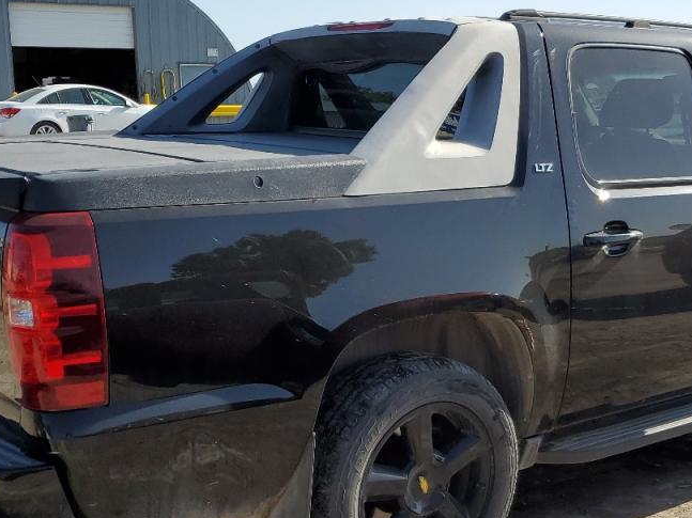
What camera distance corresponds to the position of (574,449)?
3.87 meters

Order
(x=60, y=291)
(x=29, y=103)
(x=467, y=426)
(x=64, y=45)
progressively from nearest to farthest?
(x=60, y=291) → (x=467, y=426) → (x=29, y=103) → (x=64, y=45)

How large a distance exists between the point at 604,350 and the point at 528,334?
0.37m

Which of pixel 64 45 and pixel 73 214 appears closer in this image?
pixel 73 214

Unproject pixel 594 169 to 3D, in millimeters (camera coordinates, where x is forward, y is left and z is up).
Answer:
(3879, -881, 320)

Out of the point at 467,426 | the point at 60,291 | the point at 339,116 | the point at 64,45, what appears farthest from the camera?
the point at 64,45

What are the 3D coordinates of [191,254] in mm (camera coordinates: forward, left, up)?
(2950, 403, 10)

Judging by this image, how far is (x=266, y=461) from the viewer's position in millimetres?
3134

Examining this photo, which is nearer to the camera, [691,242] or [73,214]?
[73,214]

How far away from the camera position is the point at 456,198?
350cm

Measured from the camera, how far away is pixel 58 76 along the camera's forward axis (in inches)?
1463

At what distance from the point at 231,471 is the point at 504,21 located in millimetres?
1867

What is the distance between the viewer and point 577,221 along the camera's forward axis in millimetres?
3742

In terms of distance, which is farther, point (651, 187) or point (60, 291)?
point (651, 187)

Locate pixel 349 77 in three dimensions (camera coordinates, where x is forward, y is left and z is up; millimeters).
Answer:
(4616, -17, 749)

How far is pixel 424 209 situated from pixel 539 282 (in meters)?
0.51

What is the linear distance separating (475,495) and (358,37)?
6.07 feet

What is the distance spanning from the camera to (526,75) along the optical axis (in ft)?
12.5

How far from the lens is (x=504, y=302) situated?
11.6ft

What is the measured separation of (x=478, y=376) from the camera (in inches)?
140

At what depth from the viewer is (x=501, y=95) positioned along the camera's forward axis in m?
3.74

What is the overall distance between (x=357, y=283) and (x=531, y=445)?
1.04 m

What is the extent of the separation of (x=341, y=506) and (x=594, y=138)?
1.61 m
